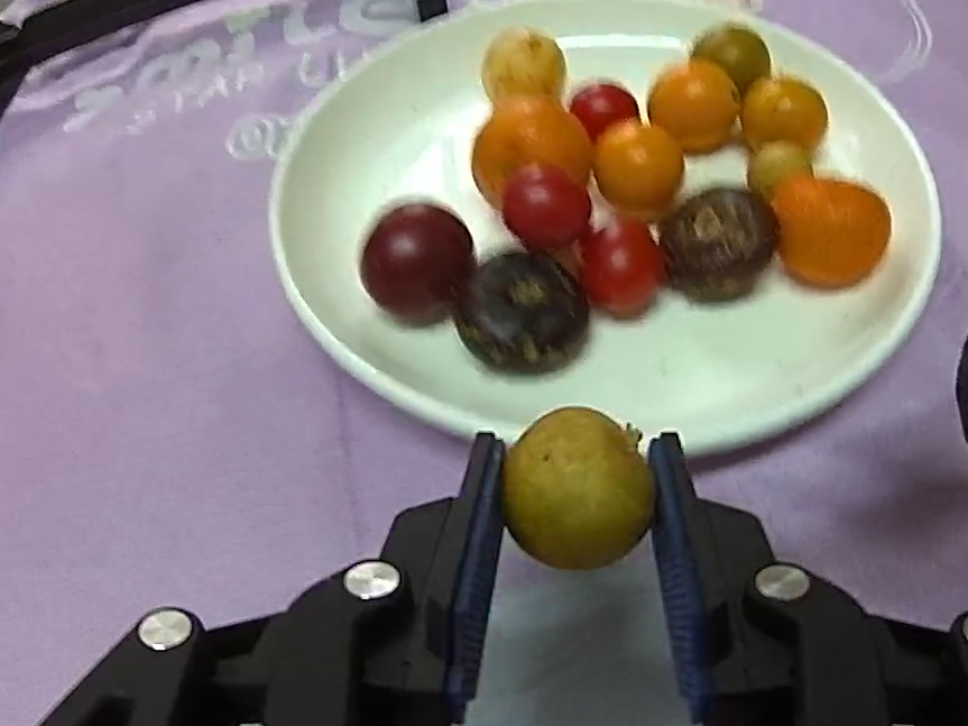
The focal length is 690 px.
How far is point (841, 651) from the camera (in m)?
0.064
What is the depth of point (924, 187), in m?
0.237
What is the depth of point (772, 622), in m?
0.072
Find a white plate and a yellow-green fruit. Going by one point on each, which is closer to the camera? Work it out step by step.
White plate: pixel (372, 159), depth ≈ 28.3 cm
Yellow-green fruit: pixel (577, 487), depth ≈ 10.5 cm
Comparison: 10.5 < 28.3
Answer: yellow-green fruit
